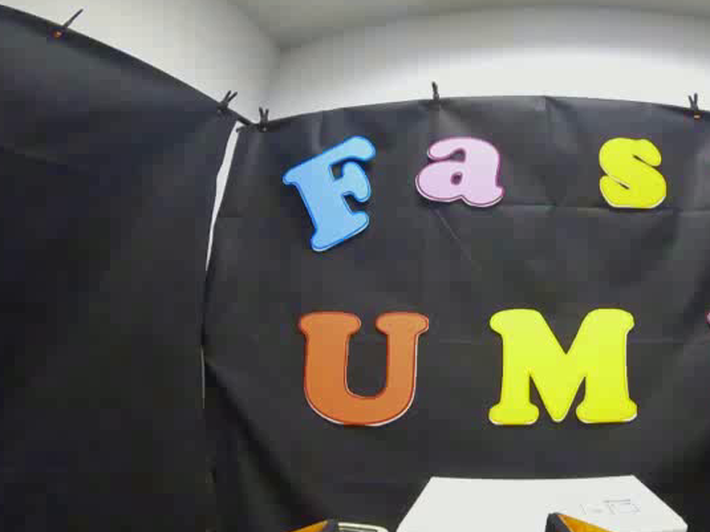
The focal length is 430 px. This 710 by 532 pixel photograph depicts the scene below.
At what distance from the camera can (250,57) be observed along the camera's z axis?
1955 mm

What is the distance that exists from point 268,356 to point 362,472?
1.259 feet

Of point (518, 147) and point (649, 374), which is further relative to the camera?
point (518, 147)

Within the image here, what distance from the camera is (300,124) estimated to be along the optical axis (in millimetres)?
1220

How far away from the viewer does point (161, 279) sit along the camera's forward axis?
0.971 m

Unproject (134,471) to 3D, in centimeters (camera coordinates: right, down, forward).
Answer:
(-53.6, 48.3, 76.9)

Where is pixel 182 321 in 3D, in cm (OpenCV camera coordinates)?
(-43.5, 13.7, 99.2)

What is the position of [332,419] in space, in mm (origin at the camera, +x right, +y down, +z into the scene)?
(-61, 390, 902)

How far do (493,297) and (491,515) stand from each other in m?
0.547

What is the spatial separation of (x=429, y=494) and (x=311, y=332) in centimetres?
50.8

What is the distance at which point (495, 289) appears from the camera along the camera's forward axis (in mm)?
904

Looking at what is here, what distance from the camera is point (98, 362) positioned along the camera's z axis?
79.1 centimetres

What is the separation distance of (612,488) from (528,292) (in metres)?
0.510

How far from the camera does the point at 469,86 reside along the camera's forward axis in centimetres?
112.6

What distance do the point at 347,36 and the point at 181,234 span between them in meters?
1.661

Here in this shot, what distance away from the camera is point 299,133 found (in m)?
1.207

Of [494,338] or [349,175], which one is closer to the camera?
[494,338]

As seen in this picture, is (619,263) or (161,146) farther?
(161,146)

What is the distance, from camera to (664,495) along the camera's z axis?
598 millimetres

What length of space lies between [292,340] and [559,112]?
0.973m

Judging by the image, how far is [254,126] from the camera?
1266 millimetres
